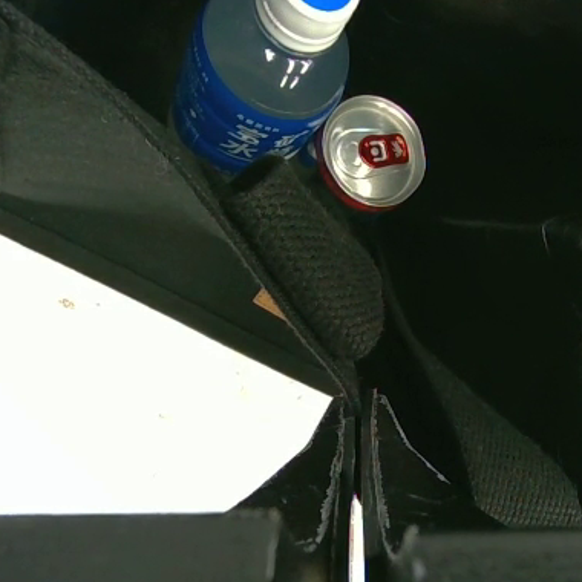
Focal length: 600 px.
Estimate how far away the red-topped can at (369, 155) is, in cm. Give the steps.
Real size ≈ 5.1 cm
Opposite edges: (334, 191), (410, 116)
Apparent size = sqrt((410 - 334)^2 + (191 - 116)^2) = 107 px
Depth = focal length * real size / apparent size = 600 * 5.1 / 107 = 28.6 cm
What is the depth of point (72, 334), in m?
0.34
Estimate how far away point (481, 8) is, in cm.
24.0
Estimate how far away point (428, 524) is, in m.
0.08
